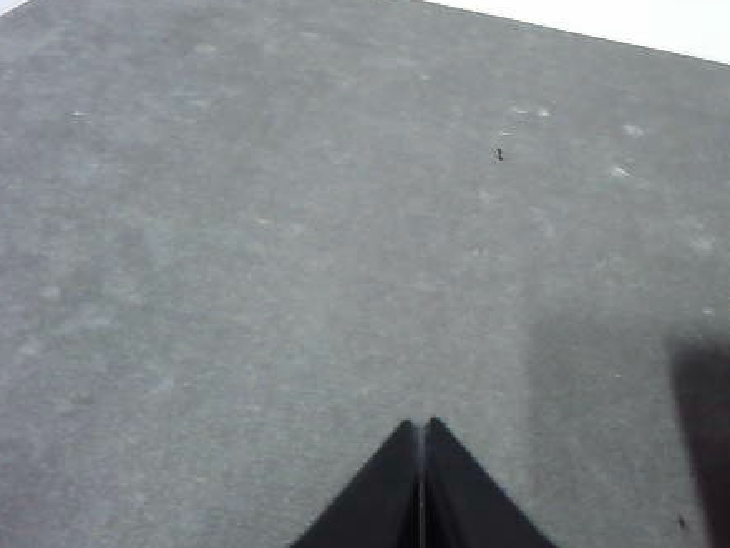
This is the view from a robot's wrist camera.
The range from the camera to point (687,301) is 37.3 cm.
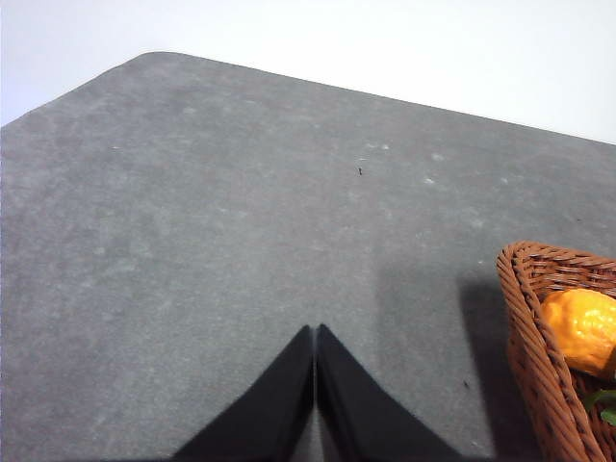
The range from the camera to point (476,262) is 38.0 cm.
